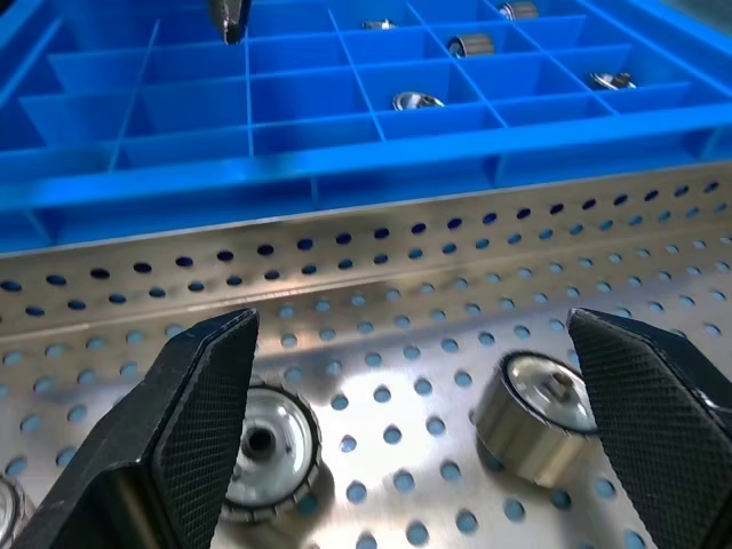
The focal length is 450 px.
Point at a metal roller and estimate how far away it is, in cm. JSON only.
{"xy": [534, 420], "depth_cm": 12.2}
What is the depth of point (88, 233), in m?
0.152
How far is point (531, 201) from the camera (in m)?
0.181
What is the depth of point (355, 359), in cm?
17.0
